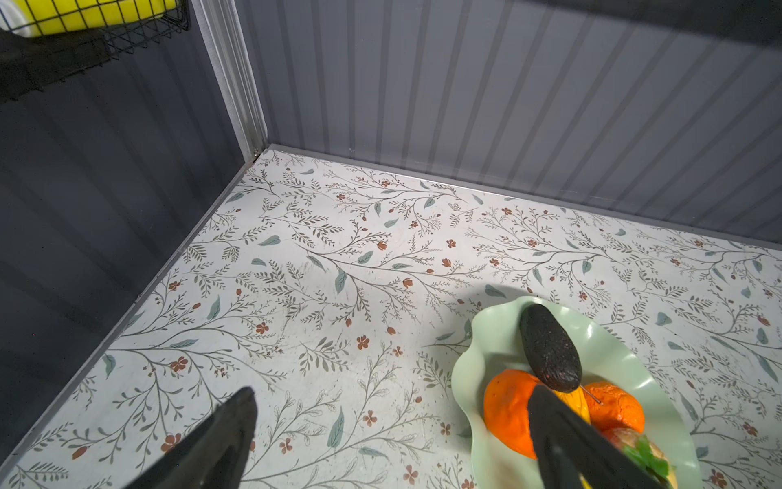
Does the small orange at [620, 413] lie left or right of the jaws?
Right

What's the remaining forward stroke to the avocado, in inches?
5.5 inches

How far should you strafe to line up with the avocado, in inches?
6.4 inches to the right

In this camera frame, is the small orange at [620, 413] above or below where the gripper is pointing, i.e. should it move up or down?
Down

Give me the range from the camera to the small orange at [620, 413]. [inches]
10.8 inches

